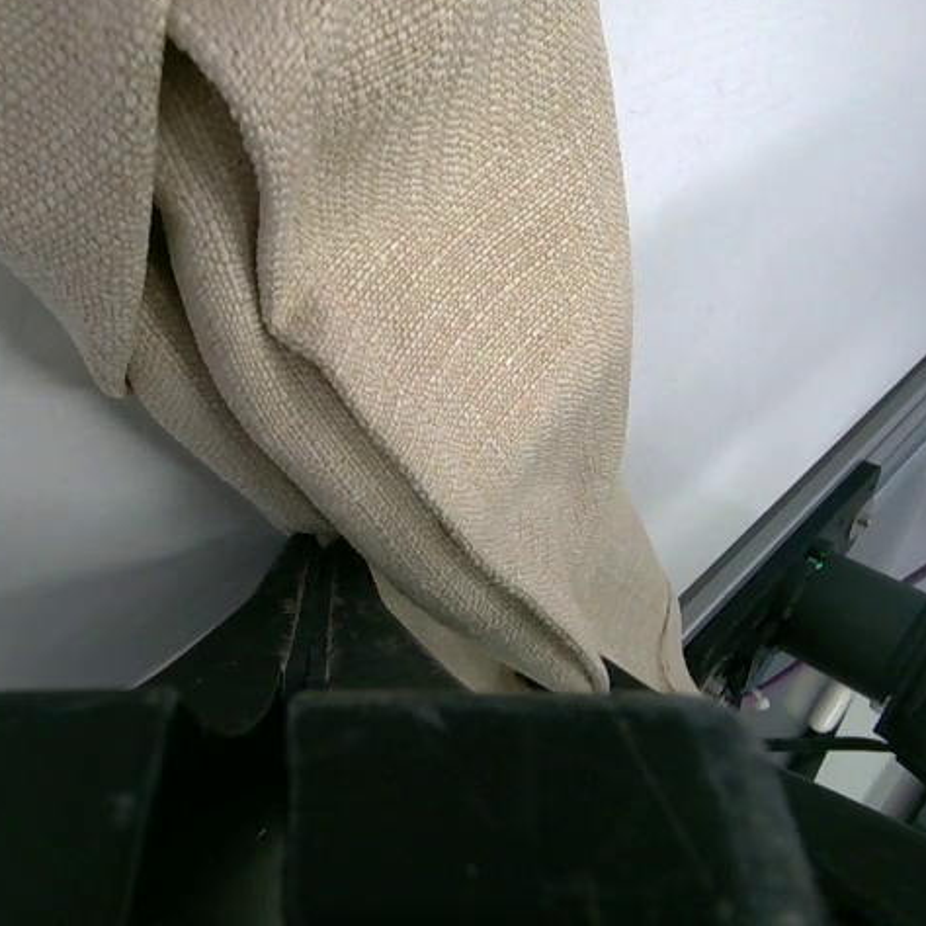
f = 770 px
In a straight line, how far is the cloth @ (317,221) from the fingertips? ~7.1 centimeters
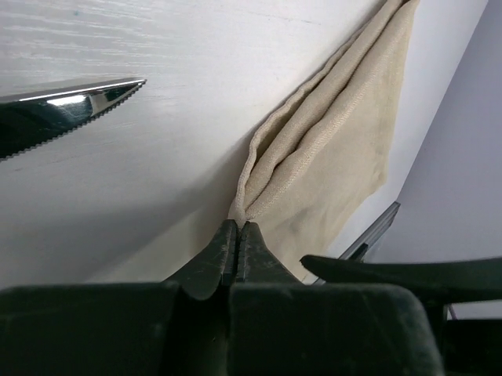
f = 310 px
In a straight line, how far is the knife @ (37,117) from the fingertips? ~9.3 centimeters
